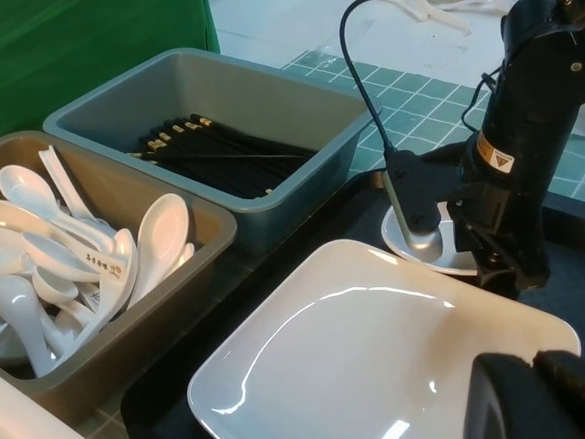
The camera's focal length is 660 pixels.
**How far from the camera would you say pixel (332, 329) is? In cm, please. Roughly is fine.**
55

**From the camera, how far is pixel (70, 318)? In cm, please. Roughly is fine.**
54

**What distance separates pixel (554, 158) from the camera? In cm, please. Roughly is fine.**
46

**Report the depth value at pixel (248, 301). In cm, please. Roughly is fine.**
59

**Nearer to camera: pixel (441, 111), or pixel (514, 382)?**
pixel (514, 382)

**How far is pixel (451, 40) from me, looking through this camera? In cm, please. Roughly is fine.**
102

